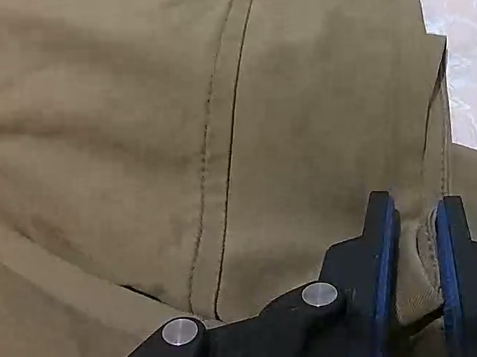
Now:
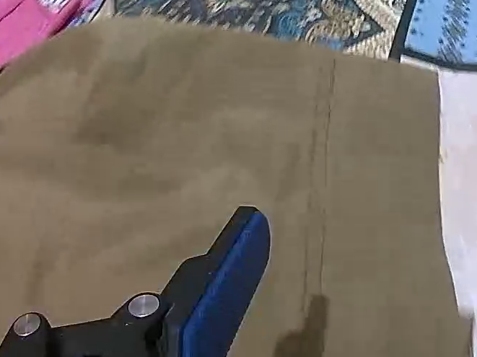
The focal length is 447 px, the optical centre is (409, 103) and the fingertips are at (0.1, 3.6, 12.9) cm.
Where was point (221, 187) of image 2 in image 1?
out of view
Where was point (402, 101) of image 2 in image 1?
out of view
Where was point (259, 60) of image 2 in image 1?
out of view
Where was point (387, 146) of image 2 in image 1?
out of view
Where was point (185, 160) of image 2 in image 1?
out of view
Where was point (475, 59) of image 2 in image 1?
out of view
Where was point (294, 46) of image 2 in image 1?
out of view
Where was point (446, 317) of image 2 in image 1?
[411, 30]
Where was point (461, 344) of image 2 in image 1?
[433, 63]
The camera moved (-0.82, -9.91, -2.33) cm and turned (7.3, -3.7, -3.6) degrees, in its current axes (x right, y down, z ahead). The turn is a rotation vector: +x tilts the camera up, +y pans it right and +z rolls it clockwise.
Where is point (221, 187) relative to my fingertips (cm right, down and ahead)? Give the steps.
Same point in image 1: out of view, so can't triangulate
Estimated depth ≈ 19.1 cm
Right of the camera ≈ -8.7 cm
Down from the camera ≈ 3.9 cm
Offset = (right, down, depth) - fingertips = (-8.7, 3.9, 19.1) - (0.1, 3.6, 12.9) = (-8.8, 0.3, 6.2) cm
If I closed now, would that point be between the fingertips? no
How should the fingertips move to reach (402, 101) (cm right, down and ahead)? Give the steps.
Same point in image 1: out of view, so can't triangulate
Estimated depth ≈ 24.9 cm
Right of the camera = (x - centre x) * depth / focal length = (402 - 409) * 24.9 / 447 = -0.4 cm
Down from the camera = (y - centre y) * depth / focal length = (101 - 103) * 24.9 / 447 = -0.1 cm
Offset = (right, down, depth) - fingertips = (-0.4, -0.1, 24.9) - (0.1, 3.6, 12.9) = (-0.5, -3.7, 12.0) cm
If I closed now, would that point be between the fingertips? no
